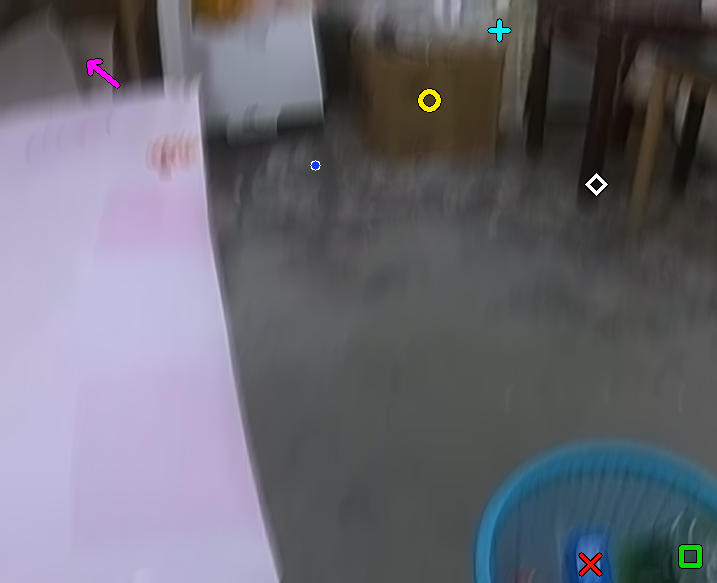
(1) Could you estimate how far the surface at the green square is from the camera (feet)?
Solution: It's about 1.4 ft away.
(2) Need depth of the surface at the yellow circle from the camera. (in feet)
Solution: Depth: 5.0 ft.
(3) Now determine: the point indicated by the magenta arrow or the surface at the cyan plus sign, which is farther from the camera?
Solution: The surface at the cyan plus sign, it's more distant.
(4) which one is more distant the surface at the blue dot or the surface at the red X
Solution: The surface at the blue dot, it's more distant.
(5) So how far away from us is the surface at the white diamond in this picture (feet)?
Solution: Roughly 4.6 ft from the viewpoint.
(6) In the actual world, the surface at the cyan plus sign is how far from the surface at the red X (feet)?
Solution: About 4.7 ft, straight-line.
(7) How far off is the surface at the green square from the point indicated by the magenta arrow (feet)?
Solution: roughly 4.8 ft
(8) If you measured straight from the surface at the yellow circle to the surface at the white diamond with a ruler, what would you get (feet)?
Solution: It comes to 1.4 ft.
